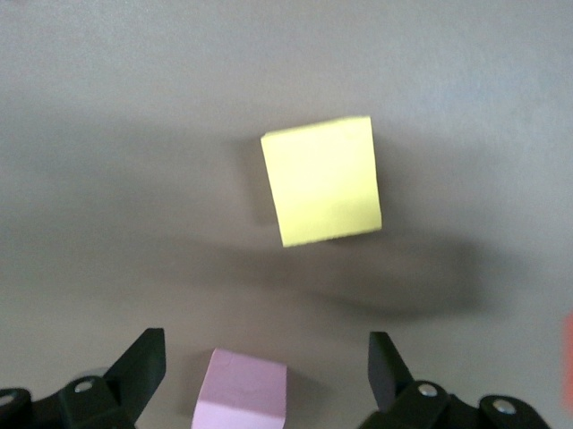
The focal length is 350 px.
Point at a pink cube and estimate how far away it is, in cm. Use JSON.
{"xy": [240, 392], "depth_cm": 25.4}
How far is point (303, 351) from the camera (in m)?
0.292
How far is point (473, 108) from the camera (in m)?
0.236
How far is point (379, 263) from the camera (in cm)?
26.9
